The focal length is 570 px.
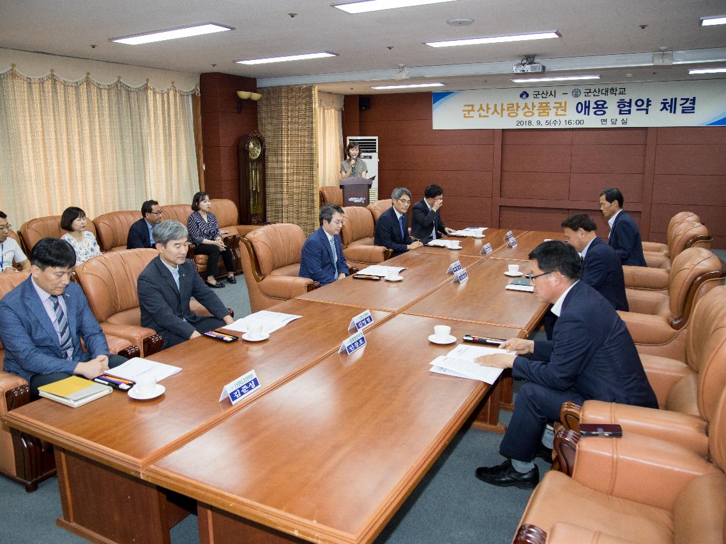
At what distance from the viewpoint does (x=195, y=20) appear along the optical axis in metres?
4.75

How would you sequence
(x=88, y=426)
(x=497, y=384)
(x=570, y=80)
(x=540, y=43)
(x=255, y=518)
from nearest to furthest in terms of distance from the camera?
(x=255, y=518) → (x=88, y=426) → (x=497, y=384) → (x=540, y=43) → (x=570, y=80)

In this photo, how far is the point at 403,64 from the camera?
7687 millimetres

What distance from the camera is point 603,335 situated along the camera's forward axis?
2.39 metres

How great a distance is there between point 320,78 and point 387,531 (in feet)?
24.0

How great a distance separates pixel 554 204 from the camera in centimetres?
989

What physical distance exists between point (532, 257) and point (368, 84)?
22.9ft

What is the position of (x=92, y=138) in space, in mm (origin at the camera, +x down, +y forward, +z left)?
(-1644, 6950, 3328)

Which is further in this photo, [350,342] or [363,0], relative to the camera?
[363,0]

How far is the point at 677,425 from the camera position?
6.88 ft

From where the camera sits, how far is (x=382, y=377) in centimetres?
232

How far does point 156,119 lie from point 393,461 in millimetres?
7208

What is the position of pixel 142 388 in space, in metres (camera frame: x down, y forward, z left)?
(0.43, 2.08, 0.81)

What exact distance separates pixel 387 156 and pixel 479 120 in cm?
186

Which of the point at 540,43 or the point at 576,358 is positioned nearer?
the point at 576,358

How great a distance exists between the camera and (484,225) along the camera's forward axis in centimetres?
1038

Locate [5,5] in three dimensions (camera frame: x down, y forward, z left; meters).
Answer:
(-1.96, 4.12, 2.62)

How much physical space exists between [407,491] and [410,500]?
3.78ft

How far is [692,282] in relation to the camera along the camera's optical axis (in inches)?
131

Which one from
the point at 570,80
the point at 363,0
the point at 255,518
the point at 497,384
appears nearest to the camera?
the point at 255,518

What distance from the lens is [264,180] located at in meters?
9.01

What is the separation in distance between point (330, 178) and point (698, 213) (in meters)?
6.13

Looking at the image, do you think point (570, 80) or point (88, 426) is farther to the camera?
point (570, 80)
